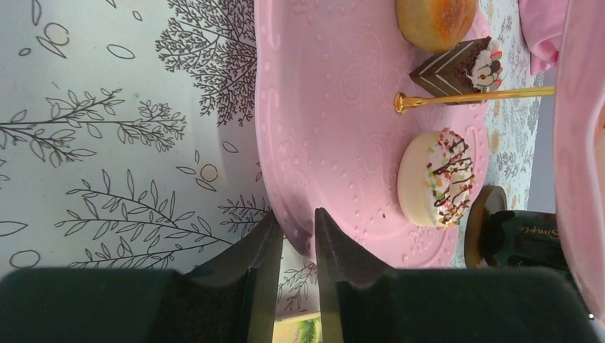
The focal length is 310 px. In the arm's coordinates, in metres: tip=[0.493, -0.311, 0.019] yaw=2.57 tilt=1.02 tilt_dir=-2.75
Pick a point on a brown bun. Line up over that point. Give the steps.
Brown bun: at (435, 21)
Where the gripper would land: (299, 213)
Gap right in the picture ≈ 0.080 m
Gap up in the picture ≈ 0.104 m
Picture right, in the arm's axes = (cos(yaw), sin(yaw)) = (cos(2.57), sin(2.57)) = (-0.841, 0.541)
Picture up, in the arm's axes = (-sin(yaw), cos(yaw)) = (-0.541, -0.841)
Move = gap right * picture right + gap up * picture up = 0.080 * (-0.841, 0.541) + 0.104 * (-0.541, -0.841) = (-0.124, -0.044) m
Target = tip + move = (0.493, -0.311) + (-0.124, -0.044) = (0.369, -0.355) m
Length of the move = sqrt((-0.124)^2 + (-0.044)^2) = 0.132 m
Lined up before moving (within 0.02 m)? 0.132 >= 0.02, so no
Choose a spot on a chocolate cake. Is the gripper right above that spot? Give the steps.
Chocolate cake: at (461, 71)
Where the gripper would land: (299, 213)
Gap right in the picture ≈ 0.108 m
Gap up in the picture ≈ 0.080 m
Picture right, in the arm's axes = (cos(yaw), sin(yaw)) = (cos(2.57), sin(2.57)) = (-0.841, 0.541)
Picture up, in the arm's axes = (-sin(yaw), cos(yaw)) = (-0.541, -0.841)
Move = gap right * picture right + gap up * picture up = 0.108 * (-0.841, 0.541) + 0.080 * (-0.541, -0.841) = (-0.134, -0.009) m
Target = tip + move = (0.493, -0.311) + (-0.134, -0.009) = (0.359, -0.320) m
Length of the move = sqrt((-0.134)^2 + (-0.009)^2) = 0.134 m
Lined up (within 0.02 m)? 0.134 >= 0.02, so no
